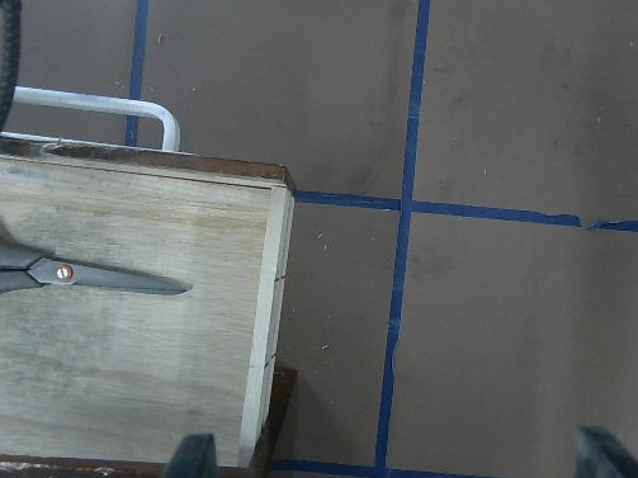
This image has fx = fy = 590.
I want to know how far the spot at (534,240) is from the camera.

Approximately 0.510 m.

Which is farther from the spot the photo was taken from, the spot at (420,247) or the spot at (69,157)?

The spot at (420,247) is the more distant one.

How far away from the viewer does the spot at (514,344) sit?

It's roughly 0.516 m from the lens.

Depth of the spot at (359,245) from the viewer?

About 0.518 m from the camera.

I want to know how far the spot at (357,457) is from the camera.

It's 0.527 m away.

how far between the spot at (359,245) and the spot at (357,457)

The distance is about 0.190 m.

So how far is the spot at (514,344) from the spot at (566,312)?

Around 0.054 m.

